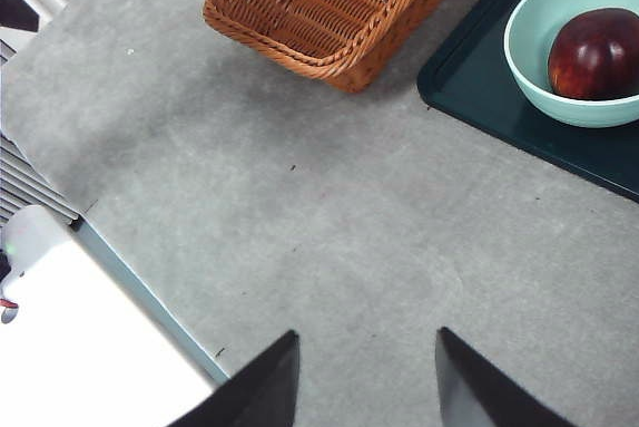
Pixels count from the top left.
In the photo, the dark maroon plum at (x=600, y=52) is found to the right of the gripper.
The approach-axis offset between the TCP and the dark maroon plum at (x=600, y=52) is 21.7 cm.
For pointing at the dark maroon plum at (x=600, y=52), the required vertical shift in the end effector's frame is up.
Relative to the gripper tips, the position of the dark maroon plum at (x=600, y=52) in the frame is higher.
